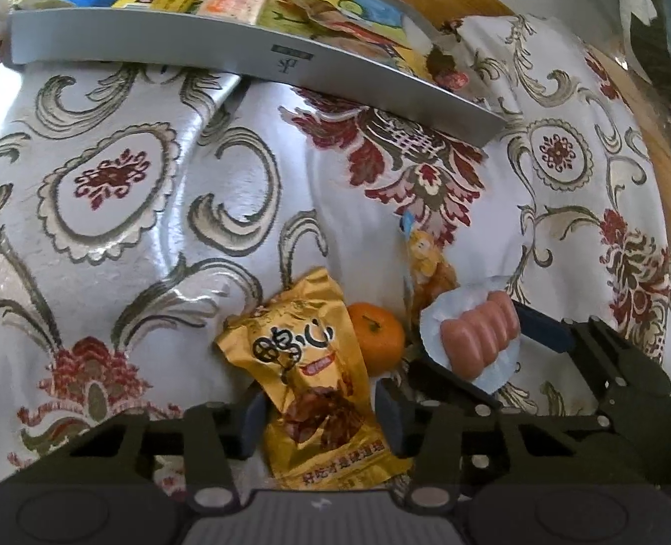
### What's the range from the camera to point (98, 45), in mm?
141 mm

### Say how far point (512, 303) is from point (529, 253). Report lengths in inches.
3.4 in

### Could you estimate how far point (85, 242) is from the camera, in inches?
4.5 in

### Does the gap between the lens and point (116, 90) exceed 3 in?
yes

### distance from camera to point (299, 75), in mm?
197 mm

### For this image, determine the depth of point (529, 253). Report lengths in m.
0.269 m

